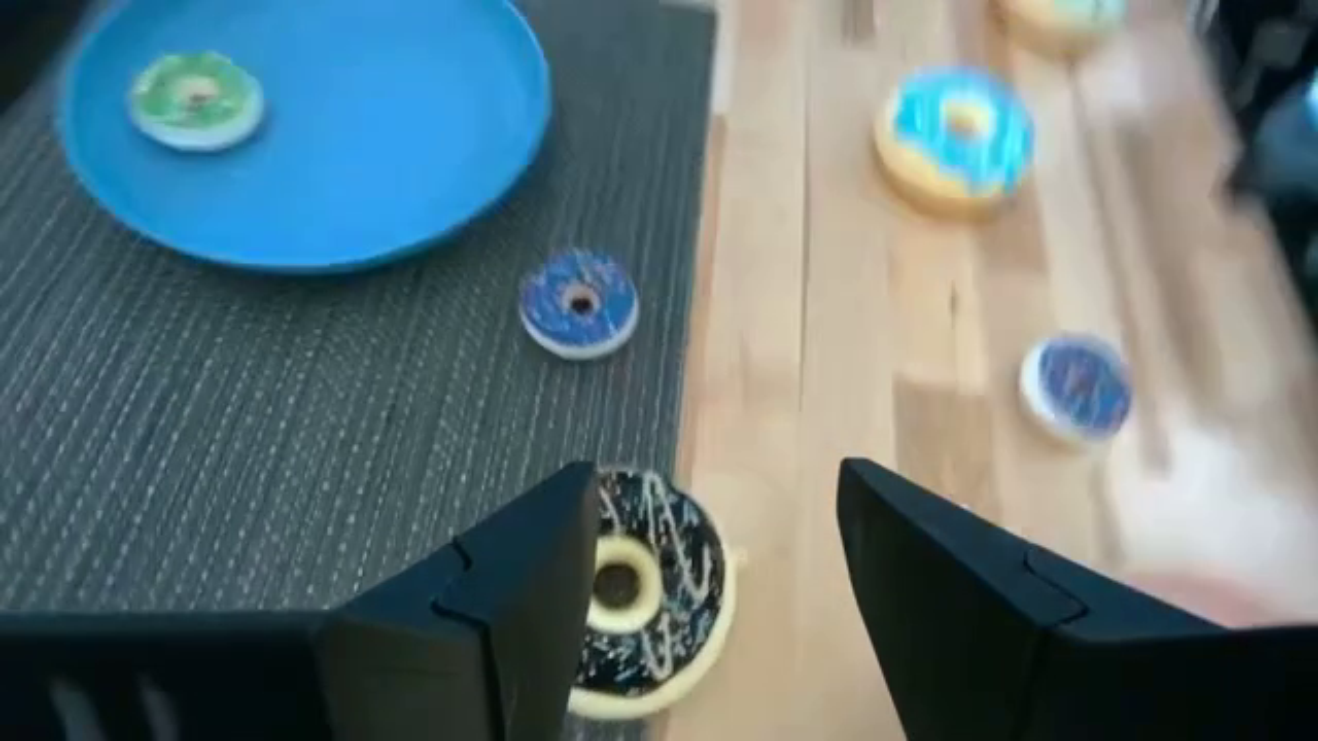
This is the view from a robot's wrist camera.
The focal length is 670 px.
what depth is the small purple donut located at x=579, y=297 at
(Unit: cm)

28.8 centimetres.

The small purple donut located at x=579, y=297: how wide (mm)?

49 millimetres.

